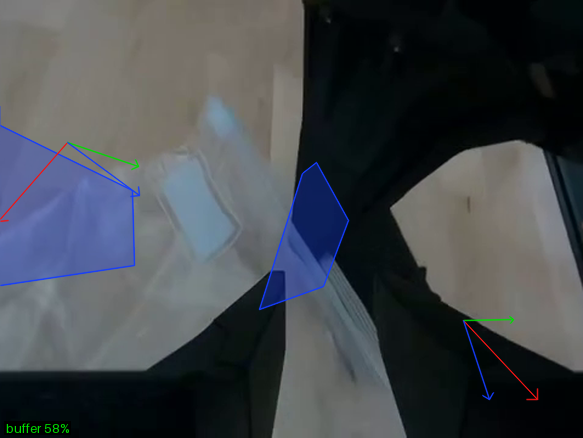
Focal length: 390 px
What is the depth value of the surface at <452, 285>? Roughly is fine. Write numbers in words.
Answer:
ten inches
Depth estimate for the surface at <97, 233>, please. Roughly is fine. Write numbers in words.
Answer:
eight inches
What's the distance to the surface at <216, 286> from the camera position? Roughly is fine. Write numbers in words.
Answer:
eight inches
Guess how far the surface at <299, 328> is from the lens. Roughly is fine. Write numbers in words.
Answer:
eight inches
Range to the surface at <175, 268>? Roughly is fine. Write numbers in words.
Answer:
eight inches
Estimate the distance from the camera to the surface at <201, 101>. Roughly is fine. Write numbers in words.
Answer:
ten inches
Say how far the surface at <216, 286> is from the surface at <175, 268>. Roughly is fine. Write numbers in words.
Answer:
one inch
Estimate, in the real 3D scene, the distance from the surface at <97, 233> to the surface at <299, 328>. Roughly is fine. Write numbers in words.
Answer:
four inches
